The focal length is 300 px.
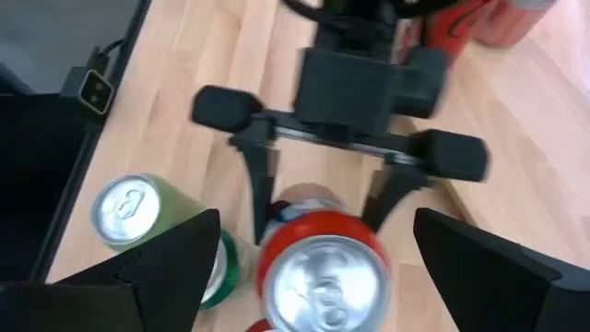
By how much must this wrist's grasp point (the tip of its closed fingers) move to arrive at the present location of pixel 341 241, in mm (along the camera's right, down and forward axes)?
(9, 12, 15)

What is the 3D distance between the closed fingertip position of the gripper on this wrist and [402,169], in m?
0.09

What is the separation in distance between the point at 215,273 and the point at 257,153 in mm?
88

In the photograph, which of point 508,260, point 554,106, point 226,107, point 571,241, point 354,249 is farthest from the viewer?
point 554,106

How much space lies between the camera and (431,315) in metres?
0.30

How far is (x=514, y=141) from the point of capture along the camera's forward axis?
309 millimetres

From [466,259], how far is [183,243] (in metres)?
0.07

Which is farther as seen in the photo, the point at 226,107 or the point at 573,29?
the point at 573,29

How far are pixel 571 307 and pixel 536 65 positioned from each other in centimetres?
39.3

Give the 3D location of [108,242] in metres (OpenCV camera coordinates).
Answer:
(-0.136, 0.054, 0.217)

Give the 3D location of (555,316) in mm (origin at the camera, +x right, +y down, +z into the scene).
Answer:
(49, 28, 55)

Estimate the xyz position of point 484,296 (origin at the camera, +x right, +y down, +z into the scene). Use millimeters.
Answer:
(47, 32, 73)

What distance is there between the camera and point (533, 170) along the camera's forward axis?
298mm

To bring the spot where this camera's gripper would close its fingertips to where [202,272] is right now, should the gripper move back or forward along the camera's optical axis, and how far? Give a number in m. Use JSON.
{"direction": "back", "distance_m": 0.019}

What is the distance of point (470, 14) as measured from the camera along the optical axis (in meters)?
0.25

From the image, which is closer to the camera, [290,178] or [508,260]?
[508,260]

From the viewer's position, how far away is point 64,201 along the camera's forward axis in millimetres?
348

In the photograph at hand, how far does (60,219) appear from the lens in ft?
1.12

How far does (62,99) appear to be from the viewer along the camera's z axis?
34.6 cm

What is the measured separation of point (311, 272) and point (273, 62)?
342 mm

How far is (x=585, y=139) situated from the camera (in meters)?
0.31

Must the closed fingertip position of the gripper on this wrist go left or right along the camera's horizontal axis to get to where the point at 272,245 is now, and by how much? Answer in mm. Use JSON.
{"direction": "left", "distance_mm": 21}

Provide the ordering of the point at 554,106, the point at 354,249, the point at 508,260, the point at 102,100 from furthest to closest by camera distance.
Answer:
the point at 102,100 → the point at 554,106 → the point at 354,249 → the point at 508,260

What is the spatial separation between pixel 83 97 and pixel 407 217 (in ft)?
1.31

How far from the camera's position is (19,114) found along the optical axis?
1.281 feet

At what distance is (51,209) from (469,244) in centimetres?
42.9
